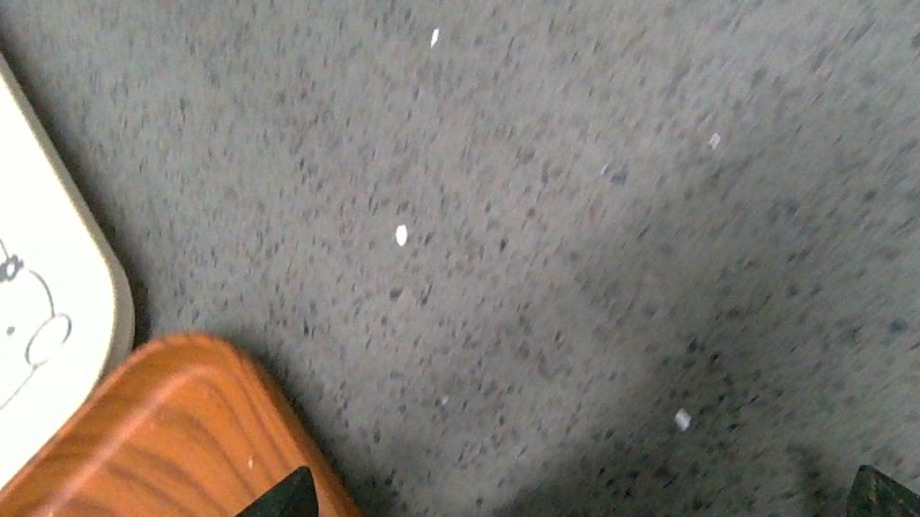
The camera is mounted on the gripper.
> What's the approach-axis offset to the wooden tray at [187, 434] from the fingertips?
6.2 centimetres
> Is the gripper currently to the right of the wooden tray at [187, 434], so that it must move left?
yes
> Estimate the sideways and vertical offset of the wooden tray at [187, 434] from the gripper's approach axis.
left: 9.7 centimetres, then down: 4.0 centimetres
